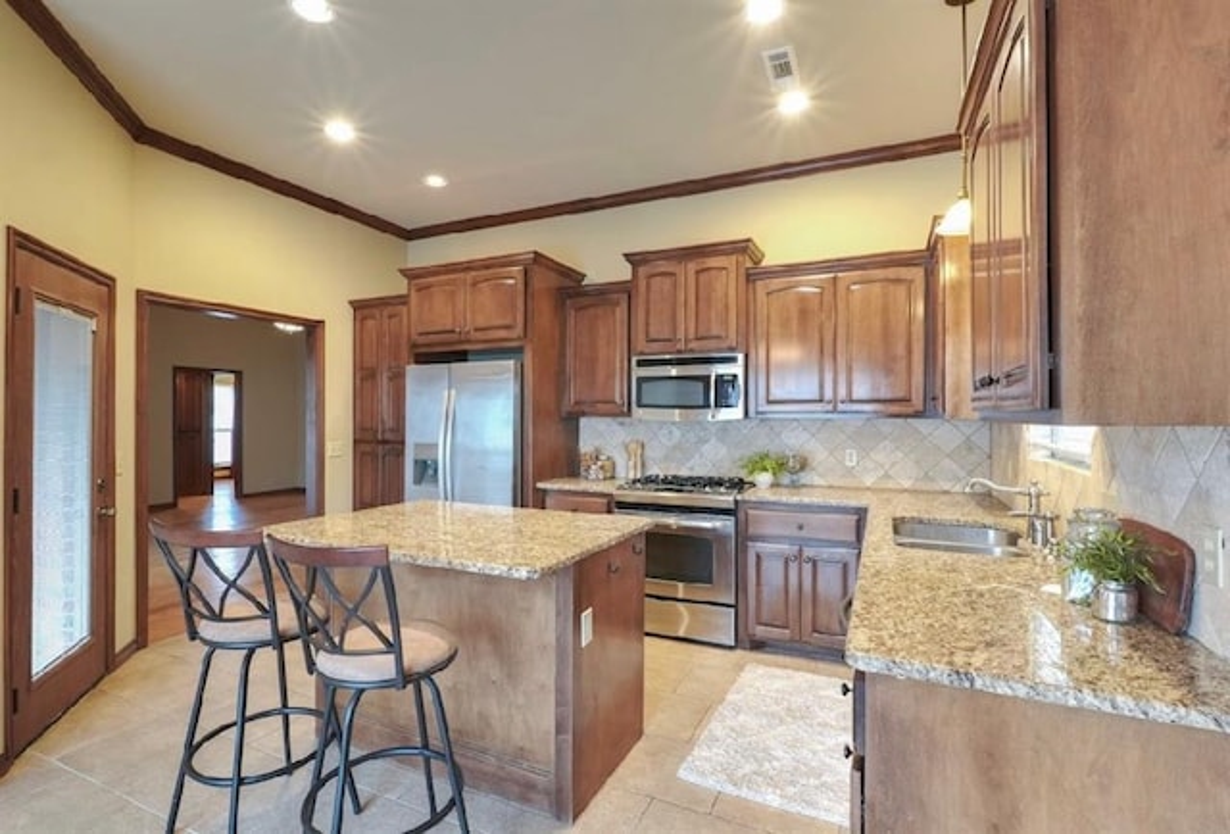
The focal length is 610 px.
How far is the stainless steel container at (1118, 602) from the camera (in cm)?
144.4
